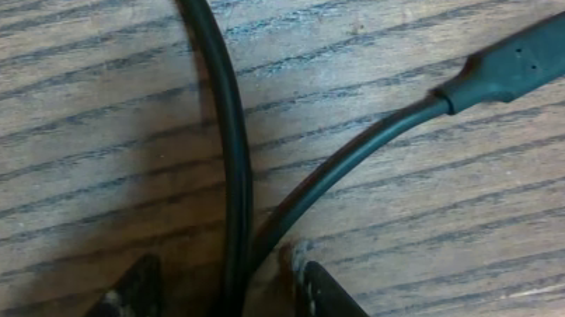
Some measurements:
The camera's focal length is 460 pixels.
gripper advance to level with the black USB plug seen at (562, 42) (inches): 1.1
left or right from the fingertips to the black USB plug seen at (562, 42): right
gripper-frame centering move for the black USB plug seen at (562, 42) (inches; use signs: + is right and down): [2.9, -1.7]
